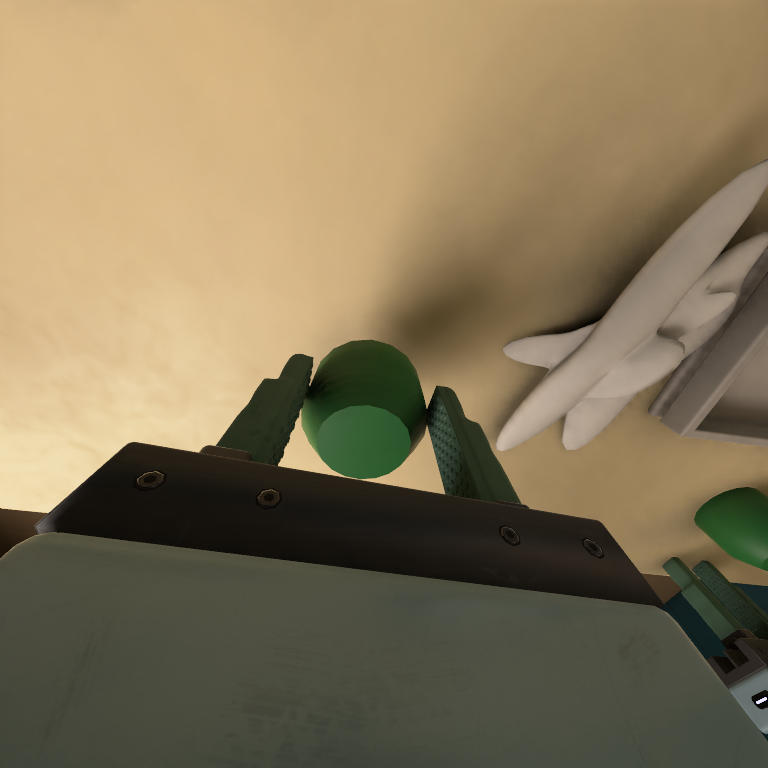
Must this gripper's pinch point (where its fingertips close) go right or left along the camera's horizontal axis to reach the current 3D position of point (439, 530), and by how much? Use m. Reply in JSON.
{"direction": "right", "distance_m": 0.017}

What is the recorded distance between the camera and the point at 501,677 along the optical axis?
0.132 feet

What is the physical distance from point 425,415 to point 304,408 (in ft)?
0.198

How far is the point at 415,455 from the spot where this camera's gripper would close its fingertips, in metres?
0.128

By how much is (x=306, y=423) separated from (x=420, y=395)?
2.27 inches

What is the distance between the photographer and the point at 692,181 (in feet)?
0.558

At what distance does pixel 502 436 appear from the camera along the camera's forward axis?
0.233 meters

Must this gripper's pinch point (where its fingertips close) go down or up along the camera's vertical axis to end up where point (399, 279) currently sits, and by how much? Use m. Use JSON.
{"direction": "up", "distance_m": 0.070}

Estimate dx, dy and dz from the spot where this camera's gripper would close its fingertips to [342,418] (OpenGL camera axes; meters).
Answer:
(-0.012, -0.013, 0.024)

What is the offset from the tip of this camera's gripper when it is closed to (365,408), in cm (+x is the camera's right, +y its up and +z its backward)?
(-0.2, -0.9, 2.6)

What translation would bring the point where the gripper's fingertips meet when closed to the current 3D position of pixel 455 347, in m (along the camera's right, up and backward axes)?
(0.058, 0.028, -0.060)

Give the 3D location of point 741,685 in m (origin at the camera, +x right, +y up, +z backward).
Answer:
(0.314, -0.265, -0.257)

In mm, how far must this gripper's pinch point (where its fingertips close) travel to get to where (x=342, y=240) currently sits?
95

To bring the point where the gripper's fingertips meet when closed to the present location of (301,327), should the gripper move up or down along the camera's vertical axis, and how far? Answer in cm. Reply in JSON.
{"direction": "up", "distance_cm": 4.1}

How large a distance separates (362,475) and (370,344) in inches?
2.70

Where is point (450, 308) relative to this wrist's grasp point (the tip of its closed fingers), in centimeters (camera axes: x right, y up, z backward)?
(5.1, 5.3, -4.7)

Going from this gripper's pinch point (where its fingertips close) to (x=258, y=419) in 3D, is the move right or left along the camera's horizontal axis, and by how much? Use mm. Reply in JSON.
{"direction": "left", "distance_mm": 33}

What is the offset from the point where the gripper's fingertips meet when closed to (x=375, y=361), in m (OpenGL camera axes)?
(0.002, 0.013, 0.012)

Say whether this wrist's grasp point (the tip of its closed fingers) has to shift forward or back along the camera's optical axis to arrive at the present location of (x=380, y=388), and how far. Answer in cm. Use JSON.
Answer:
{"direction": "back", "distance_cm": 2.1}

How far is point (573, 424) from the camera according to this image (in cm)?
24.0
